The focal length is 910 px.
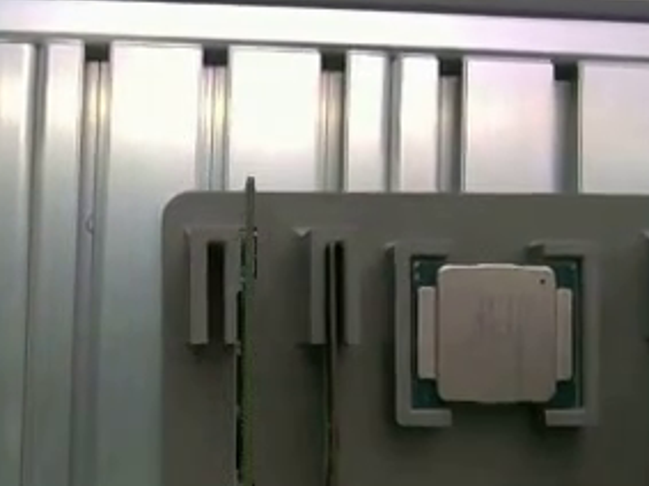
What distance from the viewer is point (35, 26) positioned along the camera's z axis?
0.297 m

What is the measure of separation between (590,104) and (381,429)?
13.2 centimetres

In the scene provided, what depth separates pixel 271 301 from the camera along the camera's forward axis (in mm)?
293

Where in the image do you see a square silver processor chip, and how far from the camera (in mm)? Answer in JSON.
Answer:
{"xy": [496, 335], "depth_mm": 289}

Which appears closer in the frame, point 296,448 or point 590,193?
point 296,448

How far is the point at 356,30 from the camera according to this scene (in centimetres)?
31.6

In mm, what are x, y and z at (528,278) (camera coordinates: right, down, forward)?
(63, 12, 293)

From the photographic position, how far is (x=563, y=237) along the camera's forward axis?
31.1 centimetres

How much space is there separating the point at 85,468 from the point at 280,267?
9.2cm

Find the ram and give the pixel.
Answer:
(248, 416)

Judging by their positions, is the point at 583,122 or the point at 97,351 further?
the point at 583,122

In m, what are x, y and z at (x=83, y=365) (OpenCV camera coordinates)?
(-0.080, 0.041, 0.290)

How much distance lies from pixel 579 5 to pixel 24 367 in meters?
0.227

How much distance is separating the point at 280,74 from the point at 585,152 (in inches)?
4.20

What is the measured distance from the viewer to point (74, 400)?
0.945ft

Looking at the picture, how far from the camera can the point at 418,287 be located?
0.951 feet

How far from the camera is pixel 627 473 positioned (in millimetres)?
306

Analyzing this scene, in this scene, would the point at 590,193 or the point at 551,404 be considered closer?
the point at 551,404

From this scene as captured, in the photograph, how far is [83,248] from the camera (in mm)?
295
